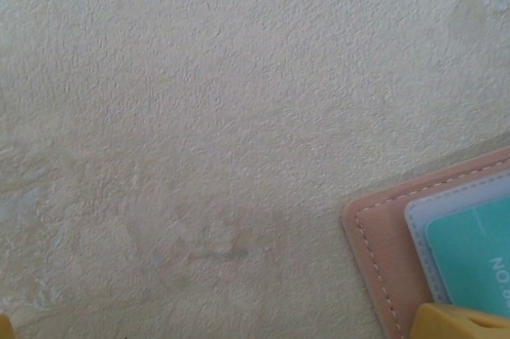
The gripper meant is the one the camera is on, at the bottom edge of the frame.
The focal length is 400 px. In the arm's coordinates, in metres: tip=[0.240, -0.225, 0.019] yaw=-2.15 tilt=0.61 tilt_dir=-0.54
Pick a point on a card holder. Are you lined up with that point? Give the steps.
Card holder: at (372, 219)
Going straight down, the gripper lands at: (209, 321)
Offset right in the picture ≈ 0.040 m
Offset up in the picture ≈ 0.026 m
Picture right, in the arm's axes = (cos(yaw), sin(yaw)) = (cos(-2.15), sin(-2.15)) = (-0.547, -0.837)
Picture up, in the arm's axes = (-sin(yaw), cos(yaw)) = (0.837, -0.547)
Move = offset right * picture right + offset up * picture up = 0.040 * (-0.547, -0.837) + 0.026 * (0.837, -0.547) = (0.000, -0.048) m
New position = tip + move = (0.240, -0.225) + (0.000, -0.048) = (0.240, -0.273) m
Distance to move = sqrt(0.000^2 + (-0.048)^2) = 0.048 m
Lined up (within 0.02 m)? 0.048 >= 0.02, so no
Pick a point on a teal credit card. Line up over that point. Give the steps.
Teal credit card: at (484, 245)
Going straight down, the gripper lands at: (209, 321)
Offset right in the picture ≈ 0.063 m
Offset up in the picture ≈ 0.020 m
Picture right, in the arm's axes = (cos(yaw), sin(yaw)) = (cos(-2.15), sin(-2.15)) = (-0.547, -0.837)
Picture up, in the arm's axes = (-sin(yaw), cos(yaw)) = (0.837, -0.547)
Move = offset right * picture right + offset up * picture up = 0.063 * (-0.547, -0.837) + 0.020 * (0.837, -0.547) = (-0.018, -0.064) m
New position = tip + move = (0.240, -0.225) + (-0.018, -0.064) = (0.222, -0.289) m
Distance to move = sqrt((-0.018)^2 + (-0.064)^2) = 0.066 m
Lined up before moving (within 0.02 m)? 0.066 >= 0.02, so no
